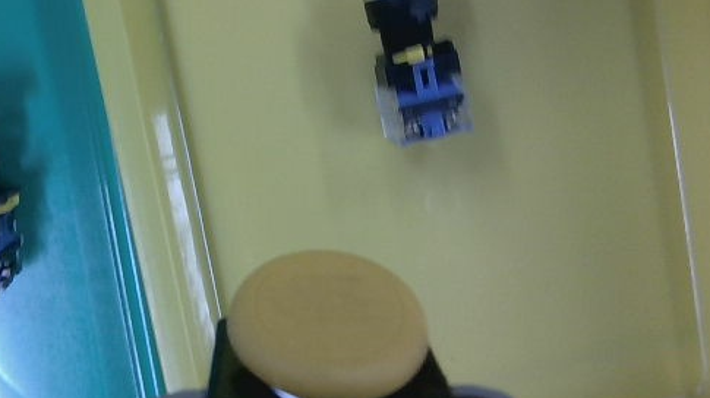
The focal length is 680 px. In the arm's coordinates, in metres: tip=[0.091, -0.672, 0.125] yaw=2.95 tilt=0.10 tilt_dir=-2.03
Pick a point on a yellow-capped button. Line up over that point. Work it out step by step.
Yellow-capped button: pixel (330, 328)
Where the gripper would land: (316, 359)
Error right in the picture ≈ 0.000 m
Error up in the picture ≈ 0.016 m
Picture right, in the arm's axes = (cos(yaw), sin(yaw)) = (cos(2.95), sin(2.95)) = (-0.982, 0.190)
Picture up, in the arm's axes = (-sin(yaw), cos(yaw)) = (-0.190, -0.982)
Move = error right × picture right + error up × picture up = 0.000 × (-0.982, 0.190) + 0.016 × (-0.190, -0.982) = (-0.003, -0.016) m
Target = tip + move = (0.091, -0.672) + (-0.003, -0.016) = (0.088, -0.688) m
Length of the move = √((-0.003)² + (-0.016)²) = 0.016 m
Already lined up (within 0.02 m)? 0.016 < 0.02, so yes
